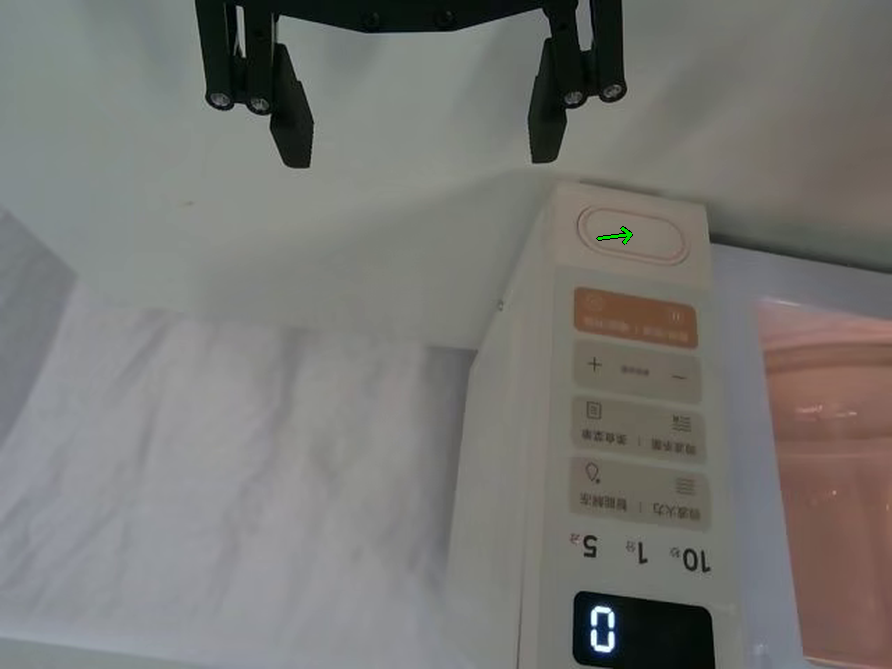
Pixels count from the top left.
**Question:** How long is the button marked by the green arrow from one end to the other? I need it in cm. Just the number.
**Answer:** 5.6

